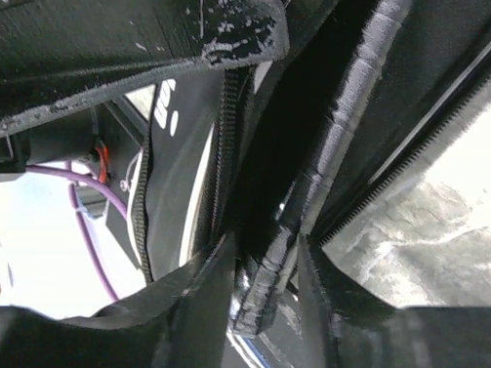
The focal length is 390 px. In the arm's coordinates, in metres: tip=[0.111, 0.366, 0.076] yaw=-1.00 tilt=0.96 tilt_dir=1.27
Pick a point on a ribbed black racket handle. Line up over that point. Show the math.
Ribbed black racket handle: pixel (350, 128)
Where the gripper would land: (264, 242)
Offset right in the picture ≈ 0.032 m
Offset up in the picture ≈ 0.044 m
Picture right, in the arm's axes = (cos(yaw), sin(yaw)) = (cos(-1.00), sin(-1.00)) = (0.540, -0.841)
Picture up, in the arm's axes = (-sin(yaw), cos(yaw)) = (0.841, 0.540)
Move = offset right * picture right + offset up * picture up = 0.032 * (0.540, -0.841) + 0.044 * (0.841, 0.540) = (0.054, -0.003) m
Target = tip + move = (0.111, 0.366) + (0.054, -0.003) = (0.165, 0.363) m
Distance to move = sqrt(0.054^2 + (-0.003)^2) = 0.054 m
Lined up before the move (within 0.02 m)? 0.054 >= 0.02, so no
